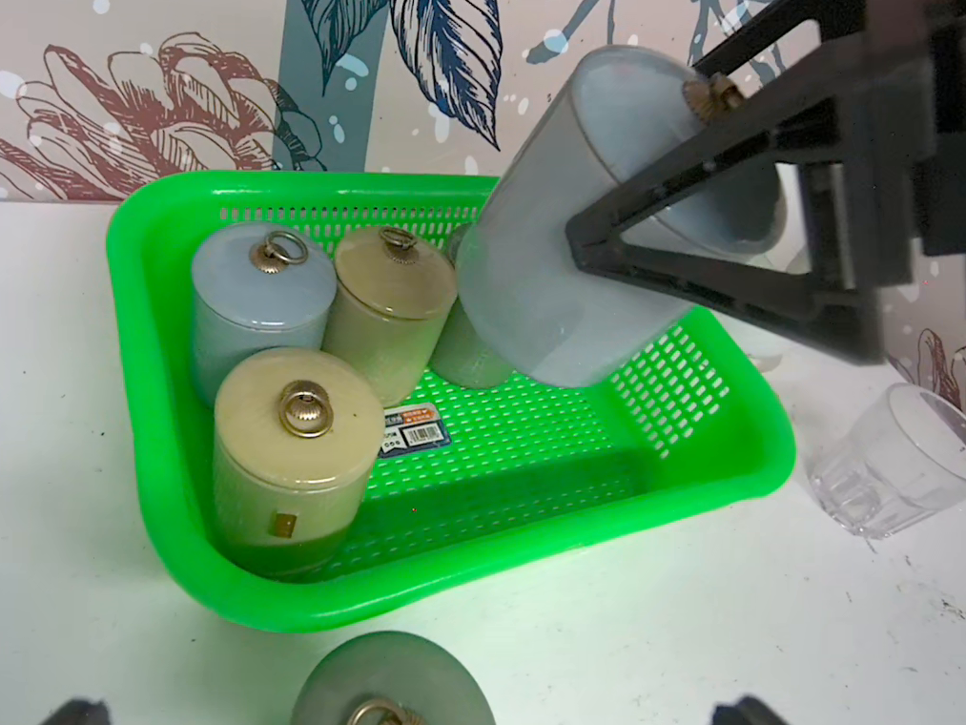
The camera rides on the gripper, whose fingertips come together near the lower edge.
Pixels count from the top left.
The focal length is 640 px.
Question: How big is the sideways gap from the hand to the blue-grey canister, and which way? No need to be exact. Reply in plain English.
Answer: 8 centimetres left or so.

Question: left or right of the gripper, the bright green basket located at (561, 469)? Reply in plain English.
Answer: Looks like right.

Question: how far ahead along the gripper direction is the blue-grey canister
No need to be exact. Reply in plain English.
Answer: It's 27 centimetres.

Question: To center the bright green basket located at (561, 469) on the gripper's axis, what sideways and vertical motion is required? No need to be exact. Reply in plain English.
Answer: Go 10 centimetres right and 18 centimetres down.

